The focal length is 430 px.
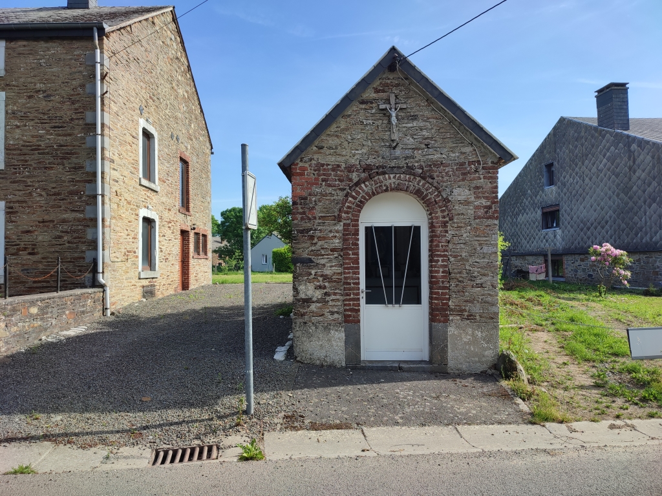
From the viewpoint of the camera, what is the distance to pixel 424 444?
4410 millimetres

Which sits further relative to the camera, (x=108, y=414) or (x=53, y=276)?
(x=53, y=276)

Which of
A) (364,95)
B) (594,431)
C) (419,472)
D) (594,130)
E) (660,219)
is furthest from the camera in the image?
(594,130)

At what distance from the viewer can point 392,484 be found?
3.59 metres

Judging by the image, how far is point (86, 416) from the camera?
4.96m

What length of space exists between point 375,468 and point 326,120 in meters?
4.99

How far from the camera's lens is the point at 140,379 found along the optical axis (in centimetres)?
618

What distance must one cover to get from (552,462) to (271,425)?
2.84m

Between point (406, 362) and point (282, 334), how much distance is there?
2.99 metres

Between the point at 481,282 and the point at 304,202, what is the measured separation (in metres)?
3.07

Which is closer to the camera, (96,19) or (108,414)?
(108,414)

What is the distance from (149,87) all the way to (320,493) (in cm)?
1364

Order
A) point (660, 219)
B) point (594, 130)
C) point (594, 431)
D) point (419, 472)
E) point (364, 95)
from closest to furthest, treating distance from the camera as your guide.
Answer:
point (419, 472), point (594, 431), point (364, 95), point (660, 219), point (594, 130)

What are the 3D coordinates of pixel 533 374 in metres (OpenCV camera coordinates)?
(3.08, 1.93, 6.53)

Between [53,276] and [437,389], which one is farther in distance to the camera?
[53,276]

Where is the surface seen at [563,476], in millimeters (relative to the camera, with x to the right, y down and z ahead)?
(2019, 1985, 3738)

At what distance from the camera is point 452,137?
6.91 m

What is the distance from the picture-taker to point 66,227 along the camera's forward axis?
1062cm

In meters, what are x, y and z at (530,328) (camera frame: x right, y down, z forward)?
(4.66, 1.88, 10.05)

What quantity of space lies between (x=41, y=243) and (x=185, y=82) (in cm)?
958

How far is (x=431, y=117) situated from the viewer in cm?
696

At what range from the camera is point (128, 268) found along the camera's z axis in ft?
39.2

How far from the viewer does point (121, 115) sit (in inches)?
459
